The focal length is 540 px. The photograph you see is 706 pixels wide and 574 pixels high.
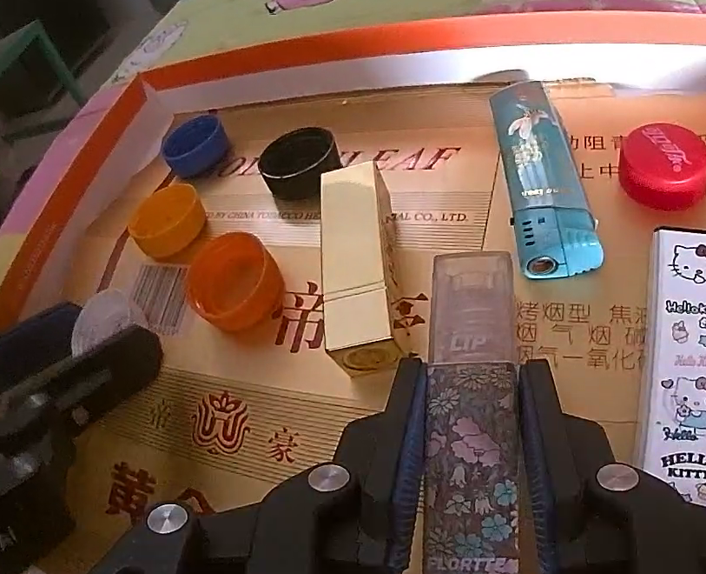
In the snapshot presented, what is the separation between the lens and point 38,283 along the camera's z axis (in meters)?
0.209

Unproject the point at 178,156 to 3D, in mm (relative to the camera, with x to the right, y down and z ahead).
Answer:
(-80, -56, 228)

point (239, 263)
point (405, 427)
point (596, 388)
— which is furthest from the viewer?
point (239, 263)

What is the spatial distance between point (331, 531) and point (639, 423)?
0.076 metres

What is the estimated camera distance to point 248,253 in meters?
0.167

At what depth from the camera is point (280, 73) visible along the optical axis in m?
0.227

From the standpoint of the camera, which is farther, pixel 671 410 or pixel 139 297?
pixel 139 297

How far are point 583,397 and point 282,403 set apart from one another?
3.21 inches

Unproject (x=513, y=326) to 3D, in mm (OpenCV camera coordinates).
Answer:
(36, 9, 118)

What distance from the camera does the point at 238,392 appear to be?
15.7cm

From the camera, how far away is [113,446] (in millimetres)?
165

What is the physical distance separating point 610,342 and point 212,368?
11.7 centimetres

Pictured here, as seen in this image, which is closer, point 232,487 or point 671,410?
point 671,410

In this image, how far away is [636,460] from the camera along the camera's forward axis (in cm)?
10.6

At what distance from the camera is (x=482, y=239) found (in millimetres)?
156

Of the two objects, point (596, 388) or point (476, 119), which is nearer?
point (596, 388)

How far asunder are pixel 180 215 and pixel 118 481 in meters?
0.098

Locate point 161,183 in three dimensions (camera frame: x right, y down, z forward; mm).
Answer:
(-90, -45, 236)

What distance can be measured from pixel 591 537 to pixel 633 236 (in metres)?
0.100

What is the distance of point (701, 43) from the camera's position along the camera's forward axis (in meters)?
0.147

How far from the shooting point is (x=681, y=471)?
94mm

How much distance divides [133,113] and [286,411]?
7.30 inches

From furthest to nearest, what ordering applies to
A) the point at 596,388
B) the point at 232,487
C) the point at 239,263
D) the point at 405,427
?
1. the point at 239,263
2. the point at 232,487
3. the point at 596,388
4. the point at 405,427
